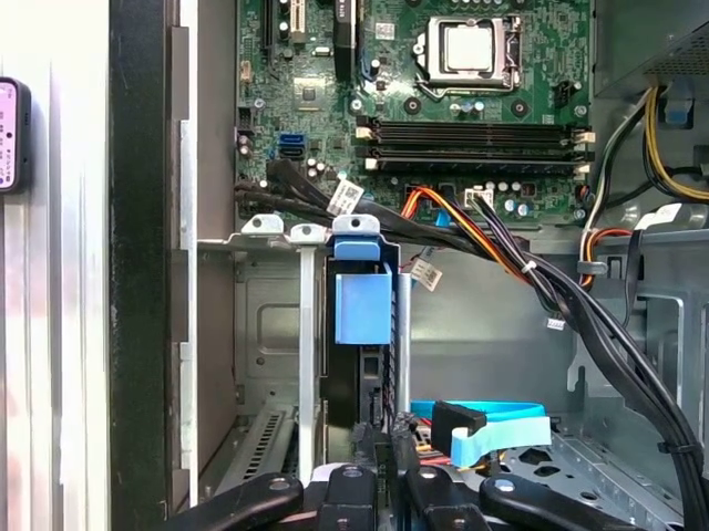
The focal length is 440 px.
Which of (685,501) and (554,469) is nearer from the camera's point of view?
(685,501)

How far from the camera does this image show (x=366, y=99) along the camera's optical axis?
301mm

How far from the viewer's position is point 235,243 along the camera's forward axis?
18.6cm

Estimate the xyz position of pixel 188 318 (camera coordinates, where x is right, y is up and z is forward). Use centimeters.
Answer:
(-5.7, -1.6, 15.1)

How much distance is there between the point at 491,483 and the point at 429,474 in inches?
0.62

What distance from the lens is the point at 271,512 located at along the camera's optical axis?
0.10 meters

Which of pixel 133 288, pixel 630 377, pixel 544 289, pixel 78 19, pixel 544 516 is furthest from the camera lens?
pixel 78 19

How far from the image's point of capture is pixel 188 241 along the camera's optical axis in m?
0.15

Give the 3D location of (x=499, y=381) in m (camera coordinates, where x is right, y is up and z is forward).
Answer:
(0.108, -0.083, 0.326)

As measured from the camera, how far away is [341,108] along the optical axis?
0.987 feet

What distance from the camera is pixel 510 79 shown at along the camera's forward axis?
0.992ft

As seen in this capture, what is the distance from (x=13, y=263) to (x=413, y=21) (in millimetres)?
333

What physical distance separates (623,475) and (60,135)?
43.2 centimetres

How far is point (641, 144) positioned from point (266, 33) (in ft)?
0.86

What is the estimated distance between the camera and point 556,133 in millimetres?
299

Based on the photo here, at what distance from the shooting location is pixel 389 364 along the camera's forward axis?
17.3 centimetres

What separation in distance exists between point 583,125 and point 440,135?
0.10 meters

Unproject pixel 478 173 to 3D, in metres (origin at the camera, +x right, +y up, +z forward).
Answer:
(0.084, 0.066, 0.296)

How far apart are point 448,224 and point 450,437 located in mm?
140

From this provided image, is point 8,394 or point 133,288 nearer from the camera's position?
point 133,288

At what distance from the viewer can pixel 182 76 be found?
0.15 m

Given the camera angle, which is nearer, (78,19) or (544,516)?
(544,516)

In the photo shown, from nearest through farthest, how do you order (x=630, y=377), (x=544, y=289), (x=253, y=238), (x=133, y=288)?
1. (x=133, y=288)
2. (x=253, y=238)
3. (x=630, y=377)
4. (x=544, y=289)
